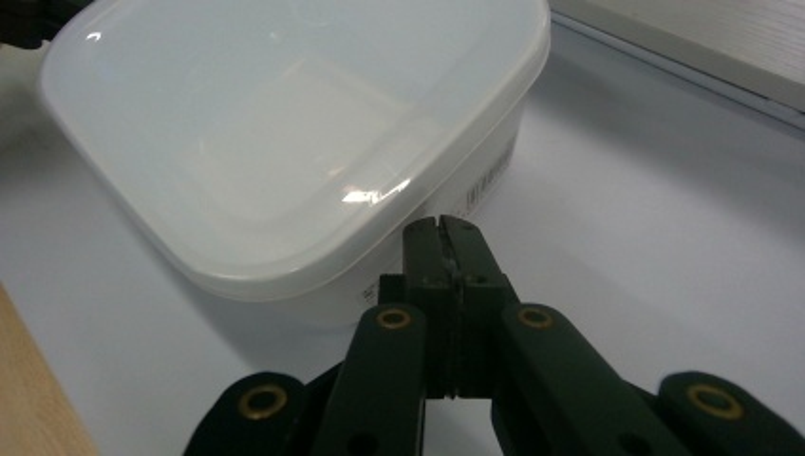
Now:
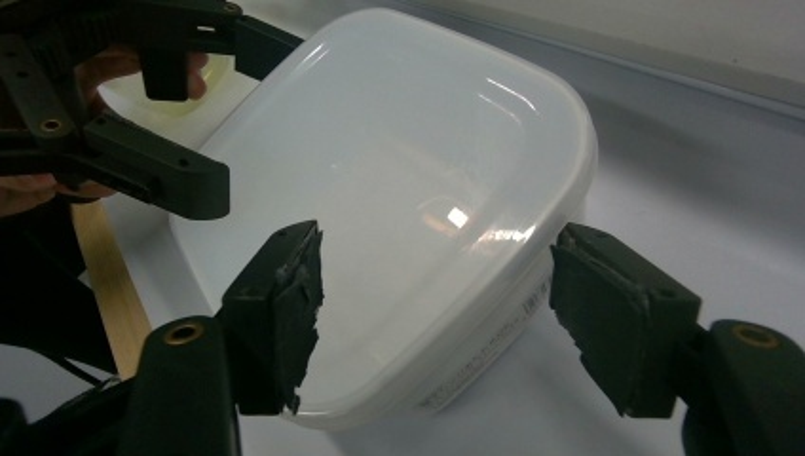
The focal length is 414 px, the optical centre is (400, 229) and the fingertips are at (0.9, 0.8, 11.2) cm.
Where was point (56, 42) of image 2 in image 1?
out of view
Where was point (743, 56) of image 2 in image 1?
[643, 10]
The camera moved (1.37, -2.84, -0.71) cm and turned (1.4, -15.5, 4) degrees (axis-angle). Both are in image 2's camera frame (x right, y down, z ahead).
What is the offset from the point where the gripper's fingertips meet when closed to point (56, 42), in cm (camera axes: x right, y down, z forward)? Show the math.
Match in image 1: out of view, so can't triangulate
Depth ≈ 13.9 cm
Right of the camera ≈ -11.7 cm
Down from the camera ≈ -6.3 cm
Offset = (right, down, depth) − fingertips = (-11.7, -6.3, 13.9) − (0.9, 0.8, 11.2) = (-12.6, -7.1, 2.7) cm
Between the fingers? no
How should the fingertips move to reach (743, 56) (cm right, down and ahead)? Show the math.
Match in image 1: (643, 10)
Lens distortion: small
Without the rotation = (643, 10) rotated by (-1.4, 15.5, -4) degrees = (800, -50)
Shift in y = -50 − 56 = -106 px
Pixels from centre = -50 − 229 = -279 px
Depth = (focal length × move down − pixels from centre × move ahead) / shift = (414 × (-2.84) − (-279) × (-0.71)) / (-106) = (-1175.76 − 198.09) / (-106) = -1373.85 / (-106) = 13.0 cm
Right of the camera = (x − centre x) × depth / focal length = (743 − 400) × 13.0 / 414 = 10.8 cm
Down from the camera = (y − centre y) × depth / focal length = (56 − 229) × 13.0 / 414 = -5.4 cm
Offset = (right, down, depth) − fingertips = (10.8, -5.4, 13.0) − (0.9, 0.8, 11.2) = (9.9, -6.2, 1.8) cm
Between the fingers? no
